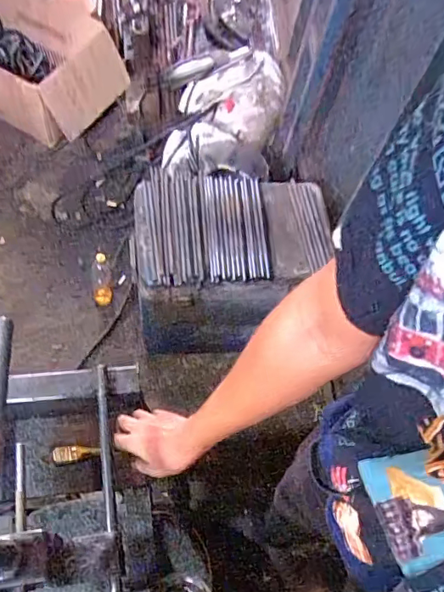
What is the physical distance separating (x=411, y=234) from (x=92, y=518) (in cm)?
54.1

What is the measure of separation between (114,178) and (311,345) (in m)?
1.535

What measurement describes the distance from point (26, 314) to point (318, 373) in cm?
126.0

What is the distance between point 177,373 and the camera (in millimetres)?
1436

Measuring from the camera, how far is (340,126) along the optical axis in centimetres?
155.0

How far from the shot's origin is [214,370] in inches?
57.60

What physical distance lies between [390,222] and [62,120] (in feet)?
5.780

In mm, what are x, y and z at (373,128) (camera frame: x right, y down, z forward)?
(403, -401, 1549)

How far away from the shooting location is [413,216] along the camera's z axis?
307mm

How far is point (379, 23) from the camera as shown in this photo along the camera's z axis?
1428 millimetres

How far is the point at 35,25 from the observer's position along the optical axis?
1.969 meters

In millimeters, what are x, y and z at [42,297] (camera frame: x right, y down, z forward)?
(-569, 39, 1539)

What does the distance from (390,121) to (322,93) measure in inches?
7.94

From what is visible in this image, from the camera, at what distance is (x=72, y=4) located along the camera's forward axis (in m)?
2.109

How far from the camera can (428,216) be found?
0.981 feet

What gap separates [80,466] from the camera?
0.656 meters

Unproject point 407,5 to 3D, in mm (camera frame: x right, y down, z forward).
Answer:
(421, -619, 1410)
